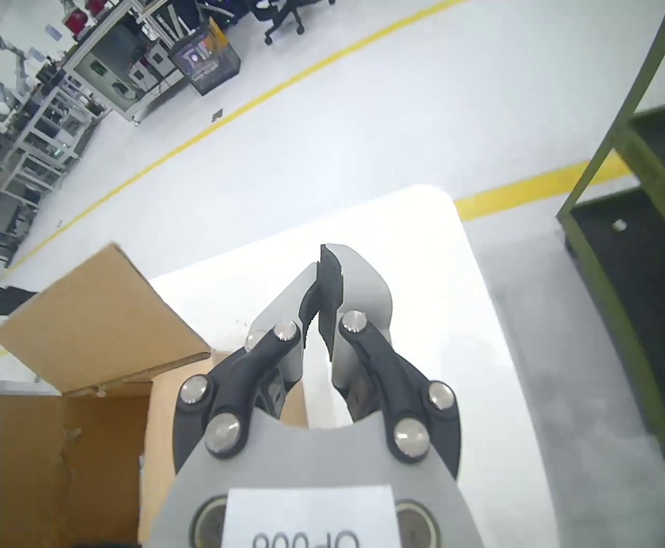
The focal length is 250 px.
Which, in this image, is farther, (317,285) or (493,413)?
(493,413)

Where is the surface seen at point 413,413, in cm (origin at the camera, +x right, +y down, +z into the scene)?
(2.4, 3.8, 6.2)

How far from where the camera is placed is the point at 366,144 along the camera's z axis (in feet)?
4.160

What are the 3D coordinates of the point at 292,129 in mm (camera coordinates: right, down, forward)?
(-169, -881, 1569)

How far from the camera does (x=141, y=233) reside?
6.434ft

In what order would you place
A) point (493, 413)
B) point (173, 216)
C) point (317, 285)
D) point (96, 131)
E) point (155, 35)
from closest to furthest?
point (317, 285) < point (493, 413) < point (173, 216) < point (155, 35) < point (96, 131)

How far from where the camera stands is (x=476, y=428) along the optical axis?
0.244 m

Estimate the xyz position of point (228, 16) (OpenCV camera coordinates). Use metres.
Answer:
(-1.012, -2.861, 2.631)

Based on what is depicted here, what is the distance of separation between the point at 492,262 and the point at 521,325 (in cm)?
22.2

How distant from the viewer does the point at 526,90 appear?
980 millimetres

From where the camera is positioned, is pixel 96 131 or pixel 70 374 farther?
pixel 96 131

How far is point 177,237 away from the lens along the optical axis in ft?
5.618

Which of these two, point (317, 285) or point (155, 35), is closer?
point (317, 285)

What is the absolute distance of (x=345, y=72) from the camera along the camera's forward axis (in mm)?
1544

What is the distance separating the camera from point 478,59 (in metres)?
1.141

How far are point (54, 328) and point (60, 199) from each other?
4713 mm

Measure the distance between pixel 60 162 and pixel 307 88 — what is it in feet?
13.972

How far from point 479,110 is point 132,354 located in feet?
4.762

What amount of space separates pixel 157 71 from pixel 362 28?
2.228m

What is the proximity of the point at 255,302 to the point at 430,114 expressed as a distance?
4.130ft

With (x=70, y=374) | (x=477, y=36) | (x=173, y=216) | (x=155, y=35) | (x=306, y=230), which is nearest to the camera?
(x=70, y=374)

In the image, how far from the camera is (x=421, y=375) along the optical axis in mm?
76

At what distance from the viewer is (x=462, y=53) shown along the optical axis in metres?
1.200
